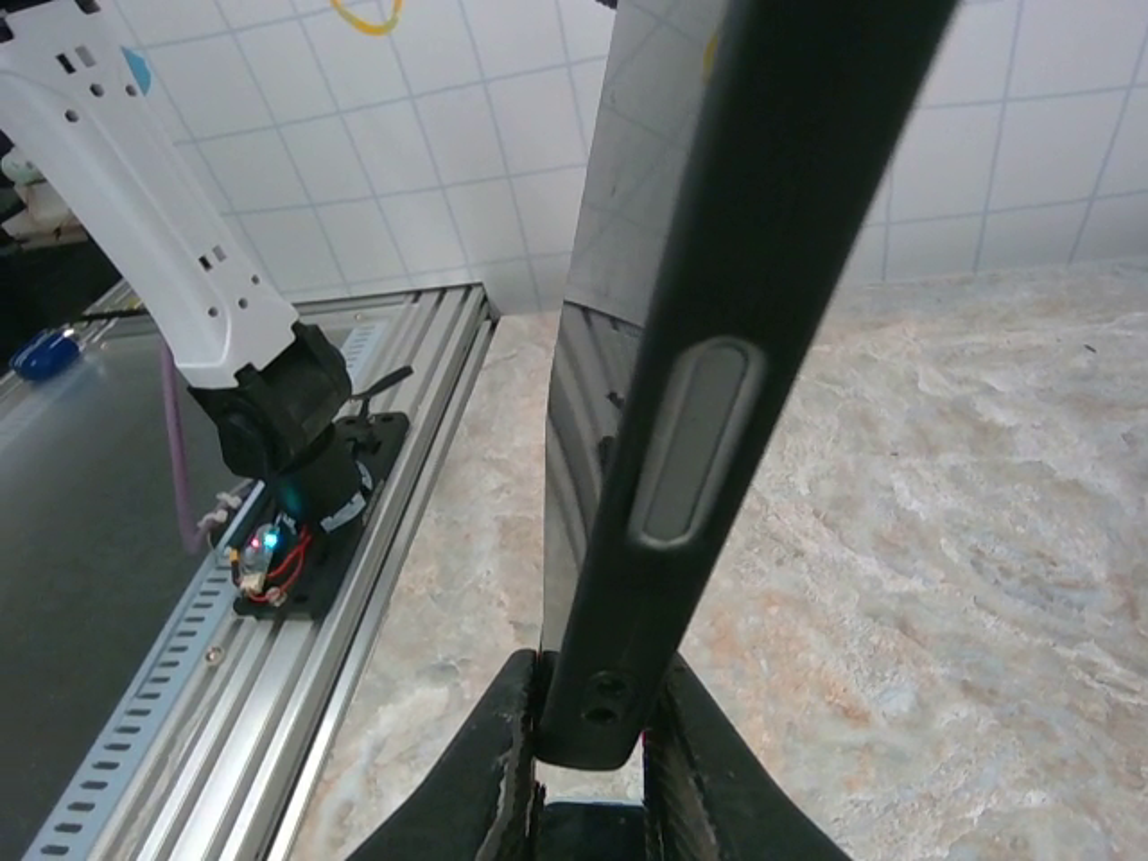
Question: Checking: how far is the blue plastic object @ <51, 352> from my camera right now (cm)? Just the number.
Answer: 79.8

